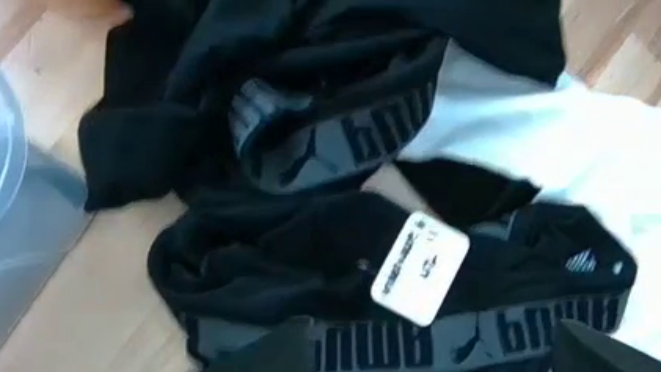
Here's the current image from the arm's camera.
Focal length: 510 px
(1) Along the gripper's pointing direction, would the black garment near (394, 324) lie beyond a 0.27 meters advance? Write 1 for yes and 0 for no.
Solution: 0
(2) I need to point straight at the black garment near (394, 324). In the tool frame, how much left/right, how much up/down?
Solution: 0.007 meters left, 0.064 meters down
